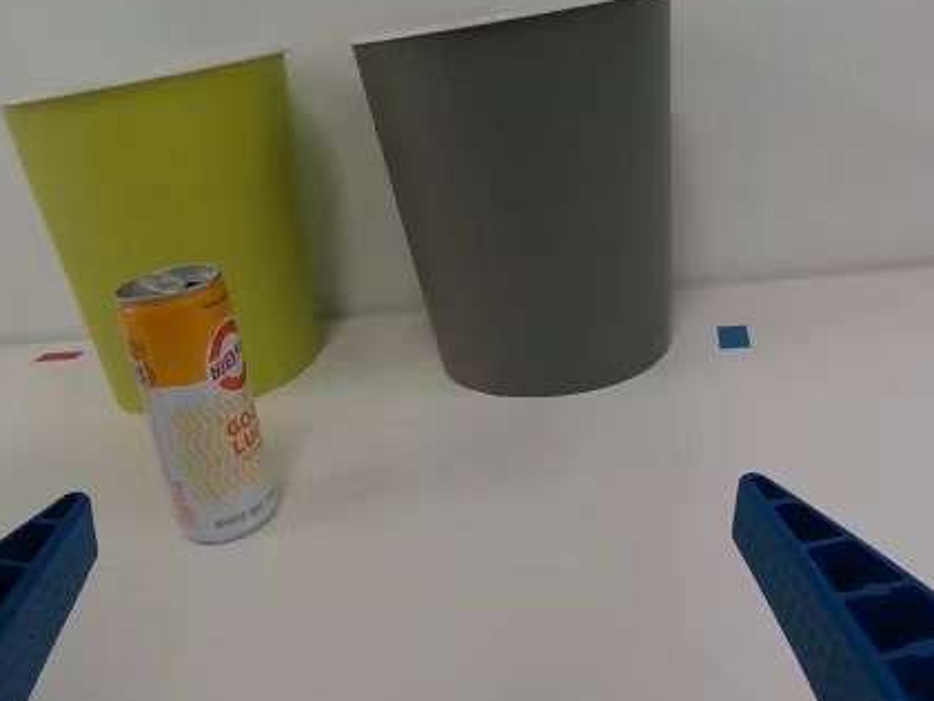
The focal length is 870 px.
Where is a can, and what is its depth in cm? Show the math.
Location: (191, 371)
Opposite edges: (164, 269), (236, 538)
Span in the image = sqrt((236 - 164)^2 + (538 - 269)^2) = 278 px
Physical span ≈ 14.0 cm
Depth = focal length * physical span / span in the image = 870 * 14.0 / 278 = 43.8 cm
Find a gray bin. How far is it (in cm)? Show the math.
Location: (531, 194)
Opposite edges: (405, 226), (668, 183)
Span in the image = sqrt((668 - 405)^2 + (226 - 183)^2) = 266 px
Physical span ≈ 16.3 cm
Depth = focal length * physical span / span in the image = 870 * 16.3 / 266 = 53.3 cm
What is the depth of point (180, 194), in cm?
55.2
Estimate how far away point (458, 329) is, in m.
0.553
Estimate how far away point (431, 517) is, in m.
0.429
